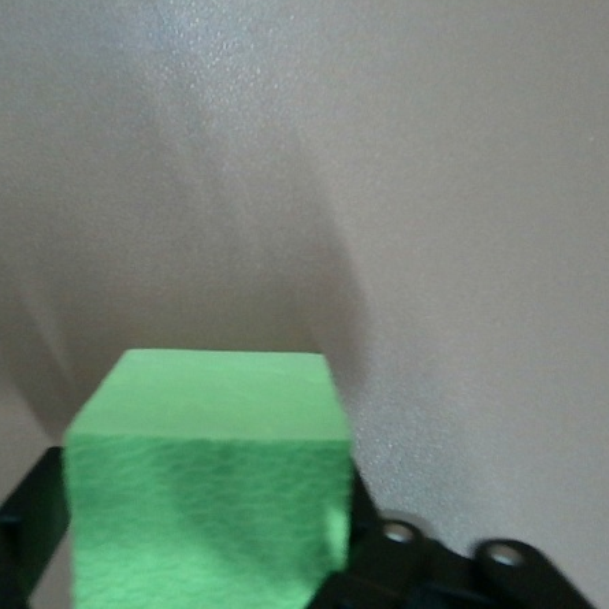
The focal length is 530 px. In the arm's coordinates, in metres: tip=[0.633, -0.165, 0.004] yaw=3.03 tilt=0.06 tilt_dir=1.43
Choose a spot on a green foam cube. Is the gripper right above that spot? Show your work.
Green foam cube: at (208, 465)
Going straight down, the gripper lands at: (201, 472)
Gap right in the image ≈ 0.006 m
Gap up in the image ≈ 0.034 m
Image right, in the arm's axes = (cos(yaw), sin(yaw)) = (cos(3.03), sin(3.03)) = (-0.994, 0.111)
Image up, in the arm's axes = (-sin(yaw), cos(yaw)) = (-0.111, -0.994)
Move = gap right × image right + gap up × image up = 0.006 × (-0.994, 0.111) + 0.034 × (-0.111, -0.994) = (-0.010, -0.033) m
Target = tip + move = (0.633, -0.165) + (-0.010, -0.033) = (0.623, -0.198) m
Distance to move = √((-0.010)² + (-0.033)²) = 0.034 m
Lined up (within 0.02 m)? 0.034 ≥ 0.02, so no
